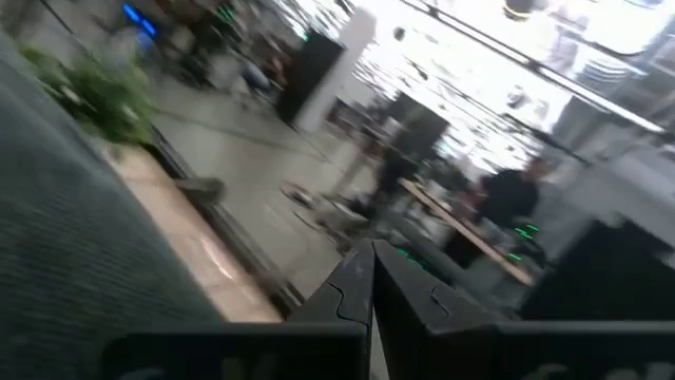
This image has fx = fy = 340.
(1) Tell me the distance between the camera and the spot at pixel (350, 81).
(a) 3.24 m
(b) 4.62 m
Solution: (b) 4.62 m
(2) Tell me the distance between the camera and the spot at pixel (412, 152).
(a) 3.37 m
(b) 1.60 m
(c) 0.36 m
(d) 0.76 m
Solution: (a) 3.37 m
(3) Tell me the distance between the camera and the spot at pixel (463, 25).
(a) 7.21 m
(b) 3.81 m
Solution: (b) 3.81 m
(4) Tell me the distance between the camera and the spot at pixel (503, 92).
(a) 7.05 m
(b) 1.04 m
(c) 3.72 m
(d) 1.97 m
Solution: (c) 3.72 m
